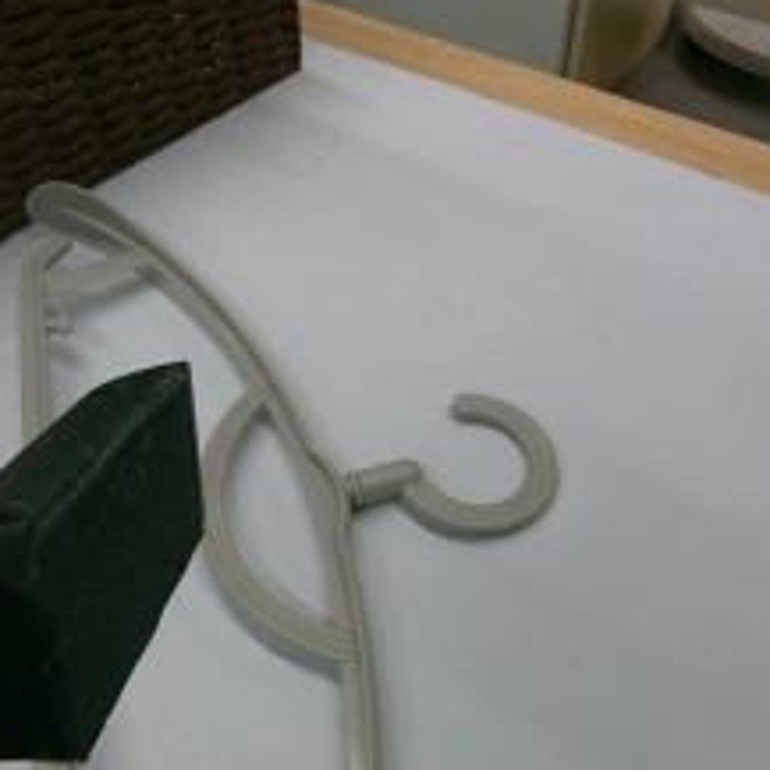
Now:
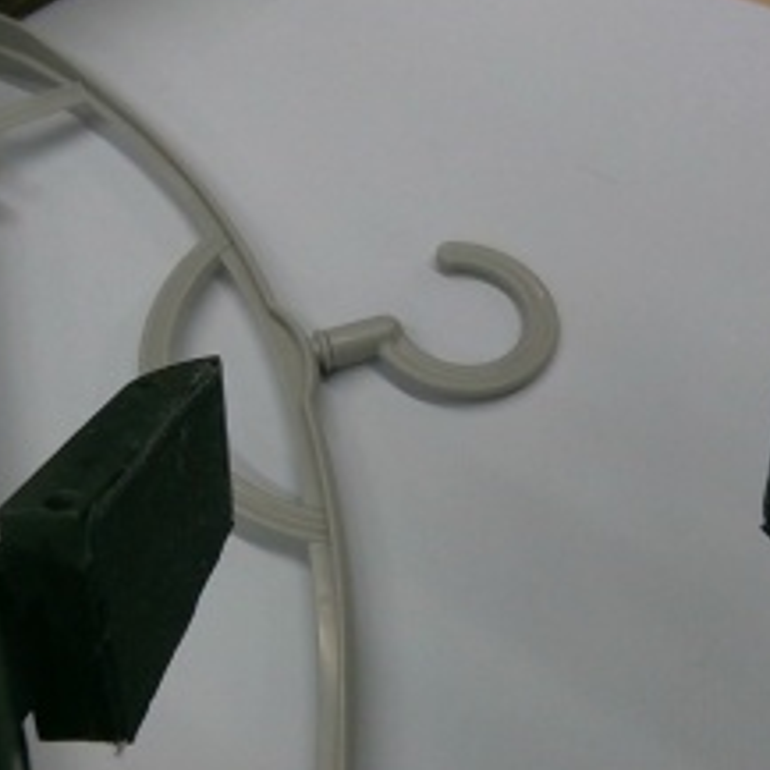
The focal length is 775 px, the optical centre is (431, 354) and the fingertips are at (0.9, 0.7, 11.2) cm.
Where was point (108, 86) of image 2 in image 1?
[169, 249]
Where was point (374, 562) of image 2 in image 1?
[397, 681]
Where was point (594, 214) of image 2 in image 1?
[589, 369]
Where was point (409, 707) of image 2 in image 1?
out of view
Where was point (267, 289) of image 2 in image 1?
[306, 433]
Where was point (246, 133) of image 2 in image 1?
[288, 292]
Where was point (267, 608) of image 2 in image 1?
[302, 721]
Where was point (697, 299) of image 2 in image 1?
[682, 446]
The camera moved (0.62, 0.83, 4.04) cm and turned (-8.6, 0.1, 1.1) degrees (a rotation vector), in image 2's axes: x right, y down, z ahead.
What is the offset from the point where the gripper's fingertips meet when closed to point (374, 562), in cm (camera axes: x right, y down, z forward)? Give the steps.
In image 1: (397, 681)
Lens distortion: small
With the camera's turn undone = (397, 681) rotated by (8.6, -0.1, -1.1) degrees = (402, 552)
Shift in x = 402 − 374 = 28 px
Pixels from centre = 402 − 431 = -29 px
Depth = (focal length × move right − pixels from centre × move ahead) / shift = (775 × 0.62 − (-29) × 4.04) / 28 = (480.5 − (-117.16)) / 28 = 597.66 / 28 = 21.3 cm
Right of the camera = (x − centre x) × depth / focal length = (374 − 431) × 21.3 / 775 = -1.6 cm
Down from the camera = (y − centre y) × depth / focal length = (562 − 354) × 21.3 / 775 = 5.7 cm
Offset = (right, down, depth) − fingertips = (-1.6, 5.7, 21.3) − (0.9, 0.7, 11.2) = (-2.5, 5.0, 10.1) cm
Between the fingers? no
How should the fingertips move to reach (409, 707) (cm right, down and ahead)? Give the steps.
In image 1: out of view, so can't triangulate
Depth by eye ≈ 18.7 cm
Right of the camera = (x − centre x) × depth / focal length = (409 − 431) × 18.7 / 775 = -0.5 cm
Down from the camera = (y − centre y) × depth / focal length = (707 − 354) × 18.7 / 775 = 8.5 cm
Offset = (right, down, depth) − fingertips = (-0.5, 8.5, 18.7) − (0.9, 0.7, 11.2) = (-1.4, 7.8, 7.5) cm
Between the fingers? no
